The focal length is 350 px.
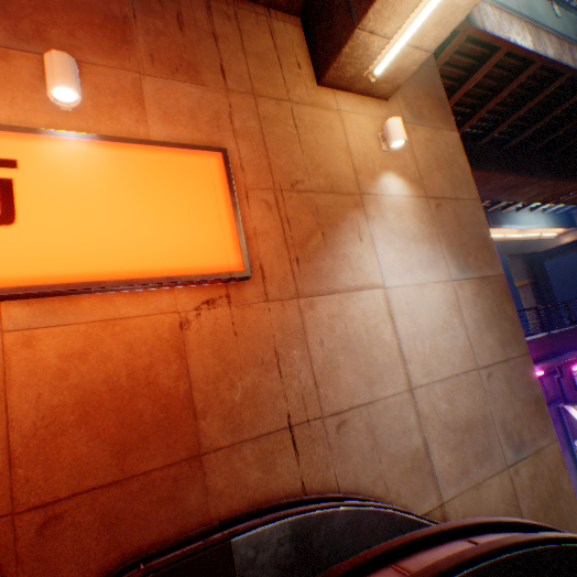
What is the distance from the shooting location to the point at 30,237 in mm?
3191

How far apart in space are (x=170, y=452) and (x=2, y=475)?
4.29ft

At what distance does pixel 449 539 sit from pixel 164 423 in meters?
2.58

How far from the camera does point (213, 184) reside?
4.19m

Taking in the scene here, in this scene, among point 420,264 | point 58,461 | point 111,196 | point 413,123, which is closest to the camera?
point 58,461

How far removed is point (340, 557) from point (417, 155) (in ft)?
20.3

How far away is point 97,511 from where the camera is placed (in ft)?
9.79

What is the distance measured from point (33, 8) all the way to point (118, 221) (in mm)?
2725

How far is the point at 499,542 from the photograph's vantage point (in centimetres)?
179

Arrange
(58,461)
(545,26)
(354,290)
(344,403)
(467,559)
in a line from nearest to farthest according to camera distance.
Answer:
(467,559) → (58,461) → (344,403) → (354,290) → (545,26)

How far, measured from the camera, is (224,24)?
5.24 metres

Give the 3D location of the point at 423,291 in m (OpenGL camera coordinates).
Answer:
(2.12, -0.05, -5.58)

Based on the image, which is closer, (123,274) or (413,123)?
(123,274)

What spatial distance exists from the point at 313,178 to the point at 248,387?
309 cm

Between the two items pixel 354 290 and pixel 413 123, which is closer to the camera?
pixel 354 290

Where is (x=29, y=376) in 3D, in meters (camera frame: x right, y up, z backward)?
(-2.28, -0.77, -3.05)

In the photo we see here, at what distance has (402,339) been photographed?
201 inches

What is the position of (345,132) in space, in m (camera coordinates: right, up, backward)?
(0.91, 2.50, -5.77)

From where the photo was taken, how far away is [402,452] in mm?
4568

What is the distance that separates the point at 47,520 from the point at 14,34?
4.83 m

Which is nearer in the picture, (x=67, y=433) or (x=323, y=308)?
(x=67, y=433)

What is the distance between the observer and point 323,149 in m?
5.45

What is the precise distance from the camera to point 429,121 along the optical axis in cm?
695
